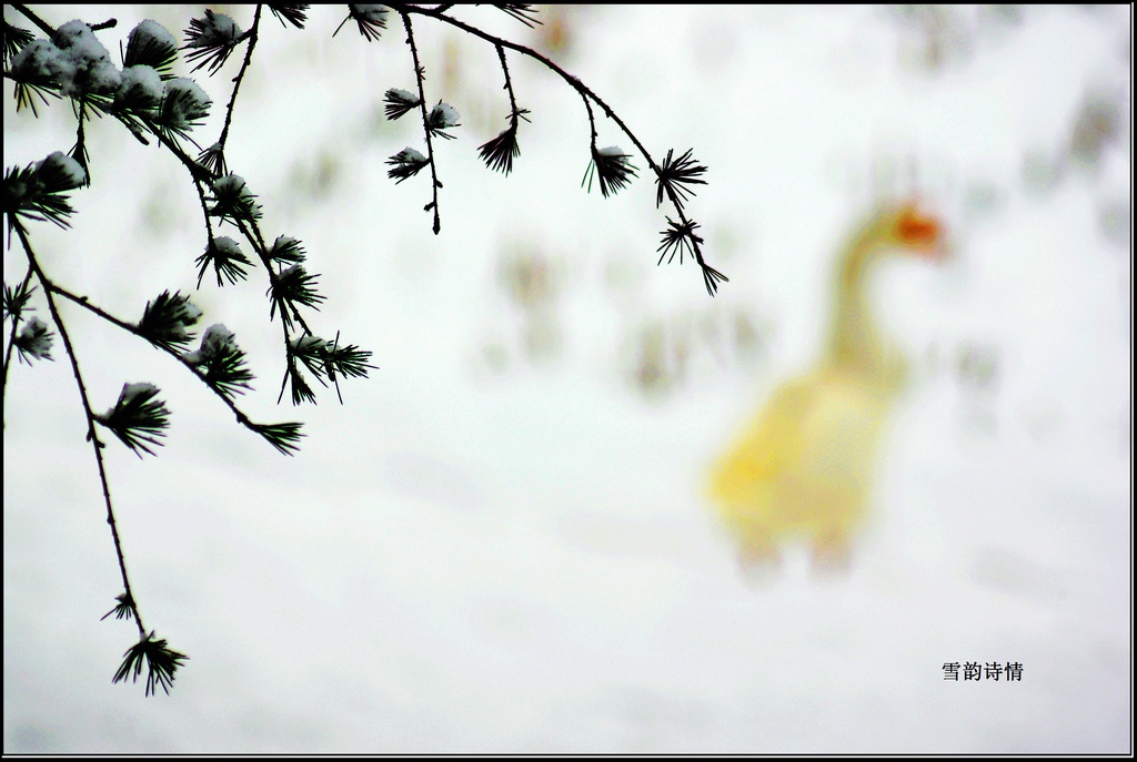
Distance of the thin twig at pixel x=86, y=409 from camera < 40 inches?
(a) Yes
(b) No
a
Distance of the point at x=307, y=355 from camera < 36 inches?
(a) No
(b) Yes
b
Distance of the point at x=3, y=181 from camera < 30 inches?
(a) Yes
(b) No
a
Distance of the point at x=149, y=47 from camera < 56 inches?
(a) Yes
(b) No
a
